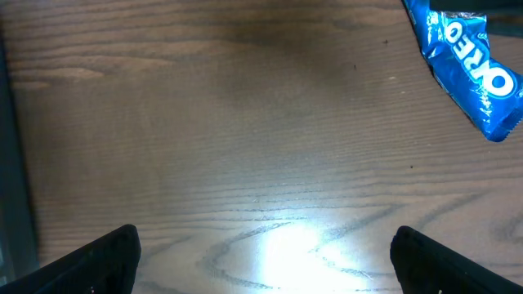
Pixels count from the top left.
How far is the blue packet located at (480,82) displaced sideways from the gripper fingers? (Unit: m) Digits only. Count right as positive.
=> +0.20
